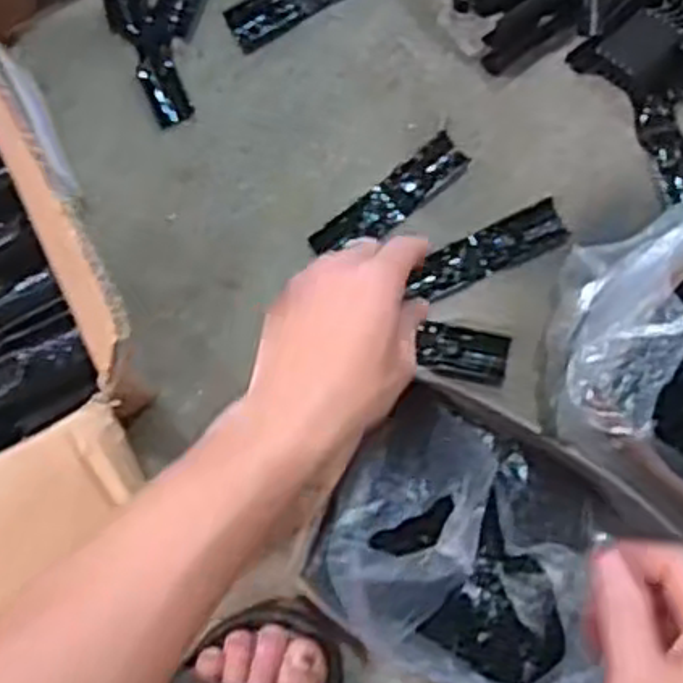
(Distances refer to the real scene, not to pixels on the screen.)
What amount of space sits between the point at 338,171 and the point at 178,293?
14.4cm

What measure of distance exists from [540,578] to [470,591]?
4.7 cm

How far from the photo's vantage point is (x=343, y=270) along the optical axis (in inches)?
20.71

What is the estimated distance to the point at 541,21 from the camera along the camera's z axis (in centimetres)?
71.3

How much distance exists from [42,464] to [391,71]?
366 millimetres

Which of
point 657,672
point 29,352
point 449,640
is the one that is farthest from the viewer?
point 449,640

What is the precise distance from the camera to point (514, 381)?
27.37 inches

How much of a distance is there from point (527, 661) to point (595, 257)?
265 mm

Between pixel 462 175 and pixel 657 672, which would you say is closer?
pixel 657 672

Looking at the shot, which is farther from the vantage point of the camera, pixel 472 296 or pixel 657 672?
pixel 472 296

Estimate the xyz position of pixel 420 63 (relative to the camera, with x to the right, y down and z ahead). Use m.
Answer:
(0.060, -0.209, 0.716)

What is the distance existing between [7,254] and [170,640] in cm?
27.7

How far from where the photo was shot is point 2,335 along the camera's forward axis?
0.593 meters

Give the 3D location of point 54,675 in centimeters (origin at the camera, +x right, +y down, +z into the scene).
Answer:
(-10.5, 12.1, 39.0)

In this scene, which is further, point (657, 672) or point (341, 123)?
point (341, 123)

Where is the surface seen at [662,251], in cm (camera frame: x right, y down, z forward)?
(19.9, -5.6, 59.6)

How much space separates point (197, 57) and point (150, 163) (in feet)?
0.290

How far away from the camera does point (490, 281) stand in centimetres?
69.7

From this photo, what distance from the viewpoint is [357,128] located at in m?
0.713

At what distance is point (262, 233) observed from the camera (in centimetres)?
71.1

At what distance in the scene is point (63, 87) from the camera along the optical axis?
28.13 inches

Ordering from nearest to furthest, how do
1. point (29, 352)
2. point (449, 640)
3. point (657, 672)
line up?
point (657, 672) → point (29, 352) → point (449, 640)

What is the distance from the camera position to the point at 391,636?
0.568 meters
